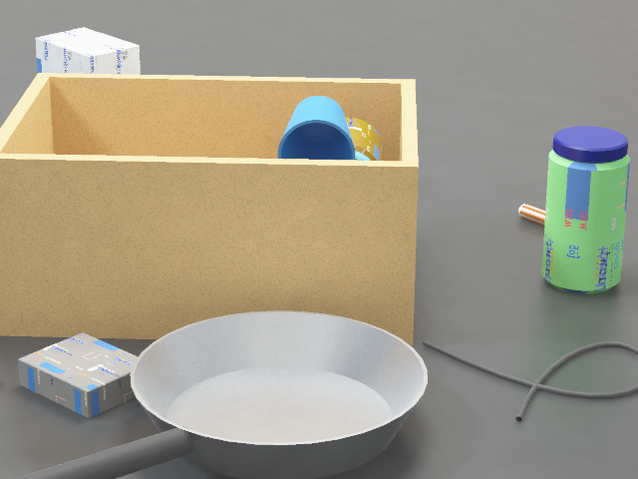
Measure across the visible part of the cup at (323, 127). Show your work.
Actual size ≈ 5.5 cm
Opposite edges: (287, 127), (348, 128)
Size in pixels = sqrt((348 - 287)^2 + (128 - 127)^2) = 61 px
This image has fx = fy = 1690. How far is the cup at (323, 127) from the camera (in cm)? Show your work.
Distance from the camera = focal length * actual size / size in pixels = 1690 * 5.5 / 61 = 152.4 cm
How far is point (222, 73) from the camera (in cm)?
230.5
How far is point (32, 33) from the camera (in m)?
2.489
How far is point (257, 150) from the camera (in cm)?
171.6
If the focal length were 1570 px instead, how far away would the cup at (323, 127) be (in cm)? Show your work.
Distance from the camera = focal length * actual size / size in pixels = 1570 * 5.5 / 61 = 141.6 cm
